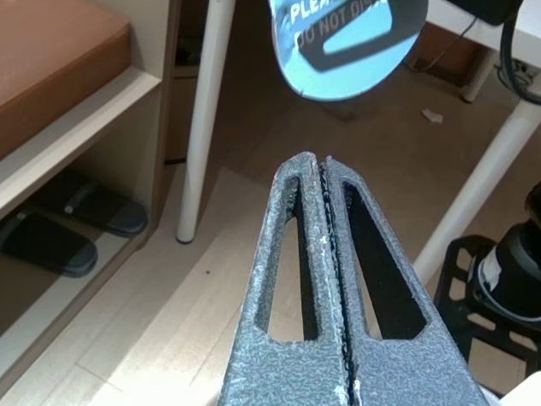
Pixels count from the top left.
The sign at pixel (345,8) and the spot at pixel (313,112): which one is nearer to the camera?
sign at pixel (345,8)
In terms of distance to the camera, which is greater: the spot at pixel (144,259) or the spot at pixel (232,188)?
spot at pixel (232,188)
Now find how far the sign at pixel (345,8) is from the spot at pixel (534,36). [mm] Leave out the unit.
483
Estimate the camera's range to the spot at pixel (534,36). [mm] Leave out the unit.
617
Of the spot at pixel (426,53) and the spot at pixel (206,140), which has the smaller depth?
spot at pixel (206,140)
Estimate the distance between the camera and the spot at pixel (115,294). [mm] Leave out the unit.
1104
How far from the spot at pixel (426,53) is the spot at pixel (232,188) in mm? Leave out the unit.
907
